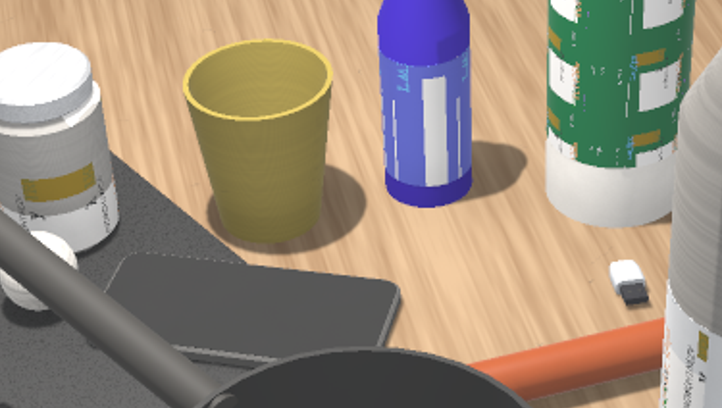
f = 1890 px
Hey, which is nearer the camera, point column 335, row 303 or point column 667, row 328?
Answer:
Point column 667, row 328
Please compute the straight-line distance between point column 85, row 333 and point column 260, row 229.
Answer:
21.9 centimeters
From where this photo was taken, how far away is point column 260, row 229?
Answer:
105.5 centimeters
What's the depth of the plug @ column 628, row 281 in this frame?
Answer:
100.5 centimeters
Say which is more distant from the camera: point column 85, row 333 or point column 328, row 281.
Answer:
Point column 328, row 281
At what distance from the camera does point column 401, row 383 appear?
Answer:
84.5 centimeters
